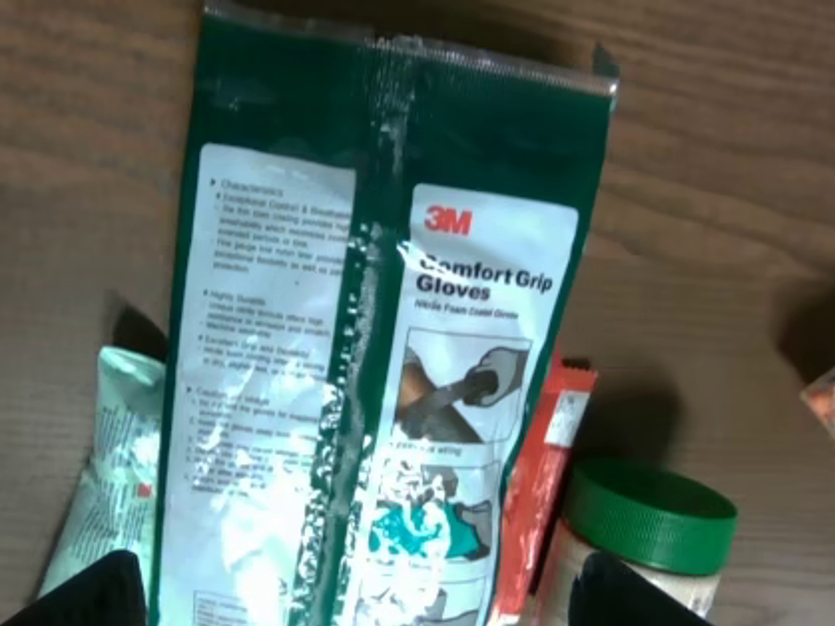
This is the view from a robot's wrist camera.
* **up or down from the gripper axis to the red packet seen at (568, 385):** down
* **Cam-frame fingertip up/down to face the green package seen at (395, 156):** up
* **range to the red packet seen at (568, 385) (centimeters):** 28.2
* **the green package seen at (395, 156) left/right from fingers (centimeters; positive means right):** 1.4
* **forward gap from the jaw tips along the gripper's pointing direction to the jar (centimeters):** 12.6
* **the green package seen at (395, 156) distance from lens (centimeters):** 21.1
